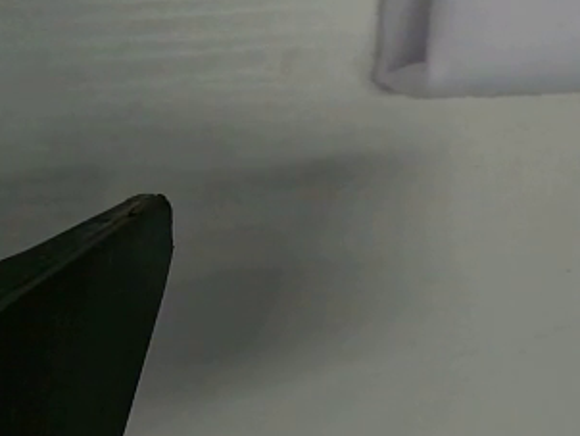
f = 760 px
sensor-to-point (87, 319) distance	121 mm
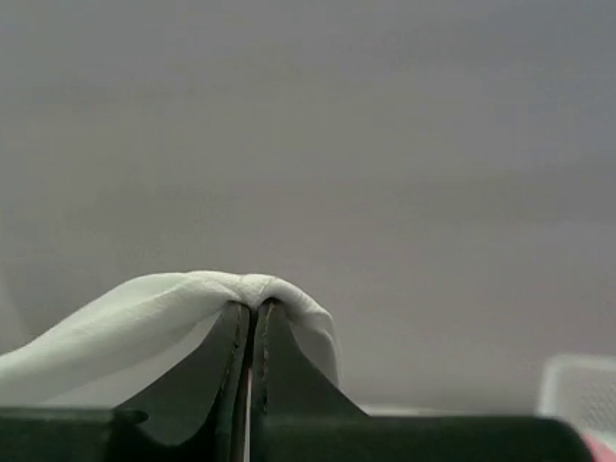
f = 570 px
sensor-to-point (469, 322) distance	802 mm
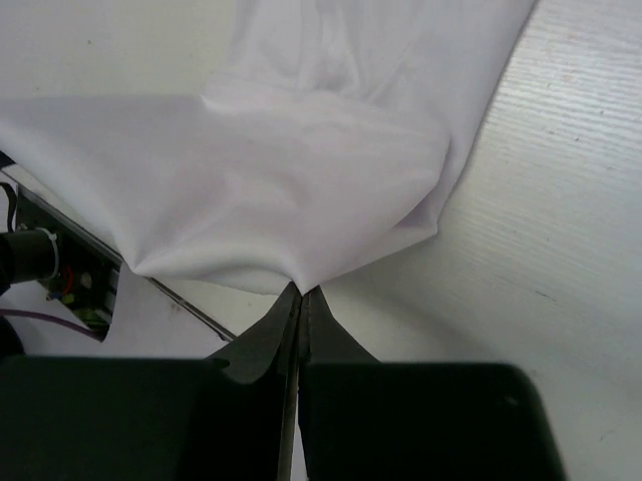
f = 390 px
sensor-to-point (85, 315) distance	484 mm
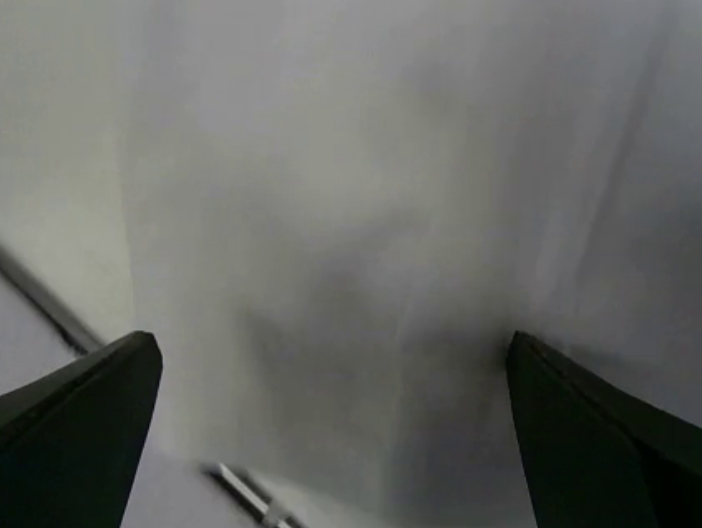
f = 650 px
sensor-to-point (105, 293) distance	216 mm
